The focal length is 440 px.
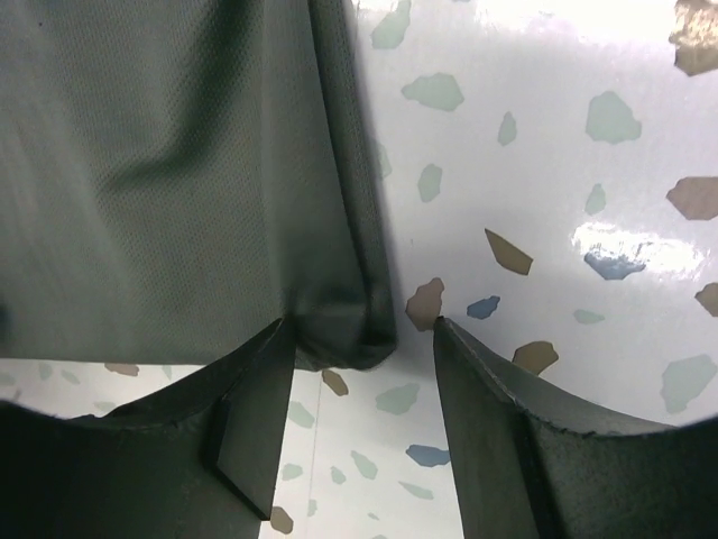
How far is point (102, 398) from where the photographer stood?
0.23 metres

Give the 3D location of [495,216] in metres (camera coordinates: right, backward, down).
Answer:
(0.038, -0.132, -0.018)

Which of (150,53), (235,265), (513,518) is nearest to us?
(513,518)

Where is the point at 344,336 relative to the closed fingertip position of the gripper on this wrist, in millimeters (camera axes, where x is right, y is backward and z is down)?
(-7, -5, 3)

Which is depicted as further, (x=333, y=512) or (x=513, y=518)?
(x=333, y=512)

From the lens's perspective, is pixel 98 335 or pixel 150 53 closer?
pixel 150 53

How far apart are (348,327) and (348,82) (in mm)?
78

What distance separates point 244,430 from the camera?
88 millimetres

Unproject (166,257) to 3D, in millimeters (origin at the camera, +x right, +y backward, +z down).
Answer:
(-78, -170, -7)

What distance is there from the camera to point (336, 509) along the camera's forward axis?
0.671 feet

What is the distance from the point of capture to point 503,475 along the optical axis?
0.08 meters

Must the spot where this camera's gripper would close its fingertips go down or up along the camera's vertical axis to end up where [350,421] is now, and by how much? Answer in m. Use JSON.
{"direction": "down", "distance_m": 0.042}

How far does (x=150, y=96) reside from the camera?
14.4cm

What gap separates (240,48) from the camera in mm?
132

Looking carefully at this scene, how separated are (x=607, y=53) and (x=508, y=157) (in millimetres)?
34

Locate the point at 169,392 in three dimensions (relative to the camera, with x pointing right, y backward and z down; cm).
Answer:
(-3.8, -8.5, 2.2)

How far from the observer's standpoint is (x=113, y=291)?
18.6cm

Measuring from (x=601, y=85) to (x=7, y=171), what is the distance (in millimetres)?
222

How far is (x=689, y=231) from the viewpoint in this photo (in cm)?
11.8

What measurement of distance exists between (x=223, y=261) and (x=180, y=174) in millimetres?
34

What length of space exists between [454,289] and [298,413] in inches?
3.56

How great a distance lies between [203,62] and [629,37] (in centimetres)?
11.7

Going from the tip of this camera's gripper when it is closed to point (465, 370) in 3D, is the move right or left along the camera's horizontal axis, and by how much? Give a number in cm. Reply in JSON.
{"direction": "right", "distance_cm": 2.4}

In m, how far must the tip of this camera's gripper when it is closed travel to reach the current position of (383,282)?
0.02

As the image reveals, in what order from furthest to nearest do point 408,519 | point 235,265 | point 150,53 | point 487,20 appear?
point 408,519, point 235,265, point 150,53, point 487,20

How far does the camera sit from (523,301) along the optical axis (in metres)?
0.14

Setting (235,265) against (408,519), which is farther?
(408,519)
